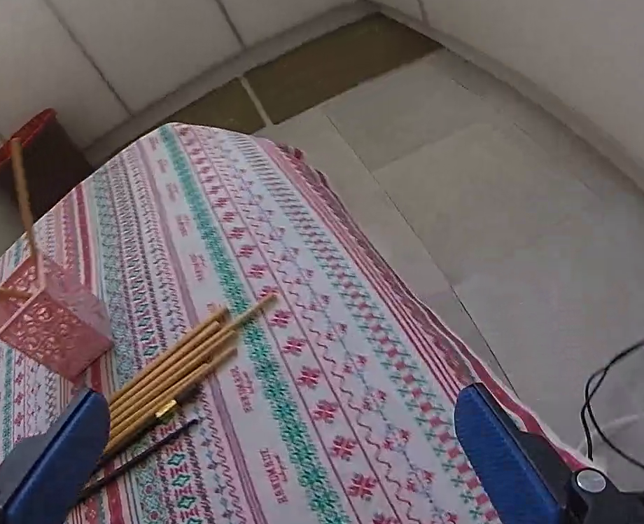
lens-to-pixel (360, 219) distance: 723 mm
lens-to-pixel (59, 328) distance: 326 mm
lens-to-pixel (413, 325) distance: 289 mm
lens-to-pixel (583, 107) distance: 563 mm
